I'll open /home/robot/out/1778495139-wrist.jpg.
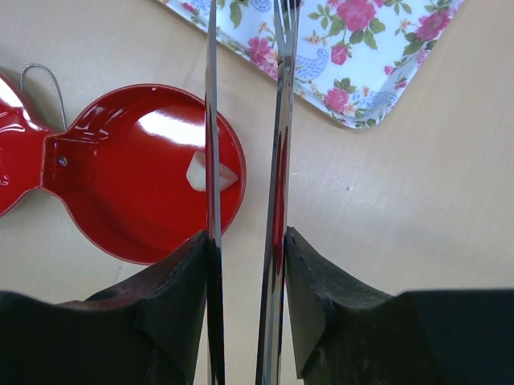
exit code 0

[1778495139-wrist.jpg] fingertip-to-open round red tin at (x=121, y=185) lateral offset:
Left 9.0 cm.
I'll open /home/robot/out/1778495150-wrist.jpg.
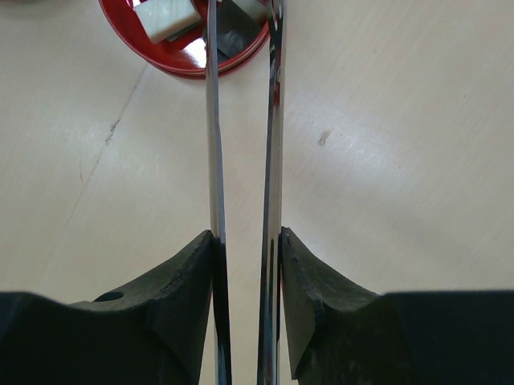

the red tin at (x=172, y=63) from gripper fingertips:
12.8 cm.
